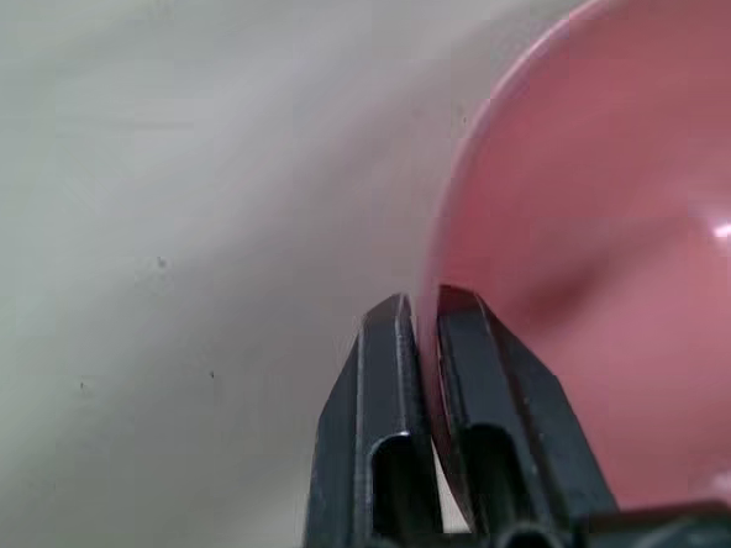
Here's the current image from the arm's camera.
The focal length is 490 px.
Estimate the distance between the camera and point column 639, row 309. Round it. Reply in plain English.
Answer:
The image puts point column 639, row 309 at a depth of 5 inches.
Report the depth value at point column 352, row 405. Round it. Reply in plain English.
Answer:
The camera is separated from point column 352, row 405 by 3 inches.
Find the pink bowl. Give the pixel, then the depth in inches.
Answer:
column 620, row 240, 5 inches
